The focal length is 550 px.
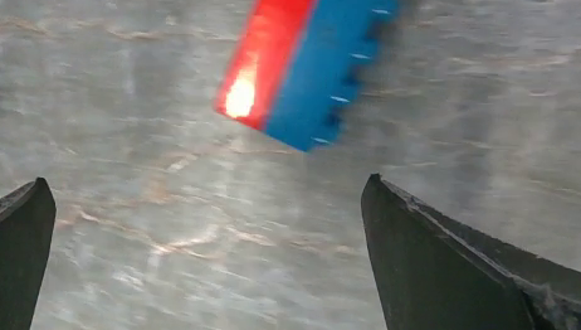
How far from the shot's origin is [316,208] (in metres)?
0.229

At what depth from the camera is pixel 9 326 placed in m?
0.111

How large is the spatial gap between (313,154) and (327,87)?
4.3cm

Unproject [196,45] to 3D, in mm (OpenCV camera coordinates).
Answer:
(-40, -51, 227)

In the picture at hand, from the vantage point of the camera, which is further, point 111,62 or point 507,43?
point 111,62

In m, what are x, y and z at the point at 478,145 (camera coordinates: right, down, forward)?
(0.068, -0.008, 0.210)

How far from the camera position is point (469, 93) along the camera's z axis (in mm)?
207

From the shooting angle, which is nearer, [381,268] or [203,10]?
[381,268]

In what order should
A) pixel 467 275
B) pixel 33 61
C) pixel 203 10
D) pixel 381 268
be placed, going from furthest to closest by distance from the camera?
pixel 33 61, pixel 203 10, pixel 381 268, pixel 467 275

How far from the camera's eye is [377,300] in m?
0.230

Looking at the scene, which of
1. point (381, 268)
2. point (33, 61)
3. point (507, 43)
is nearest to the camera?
point (381, 268)

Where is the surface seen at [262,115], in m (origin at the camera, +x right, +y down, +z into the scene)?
(-0.011, -0.018, 0.194)

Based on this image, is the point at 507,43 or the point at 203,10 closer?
the point at 507,43

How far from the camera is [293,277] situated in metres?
0.237

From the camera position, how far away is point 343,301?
23.4 centimetres

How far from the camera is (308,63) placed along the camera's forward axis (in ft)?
0.614

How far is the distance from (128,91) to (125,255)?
78mm

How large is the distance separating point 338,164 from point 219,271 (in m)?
0.073

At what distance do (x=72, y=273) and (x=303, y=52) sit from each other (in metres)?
0.167

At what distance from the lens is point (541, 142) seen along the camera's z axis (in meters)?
0.205

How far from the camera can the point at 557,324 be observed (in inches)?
2.89

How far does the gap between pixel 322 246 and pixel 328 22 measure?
0.094 metres

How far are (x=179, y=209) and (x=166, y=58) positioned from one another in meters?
0.068
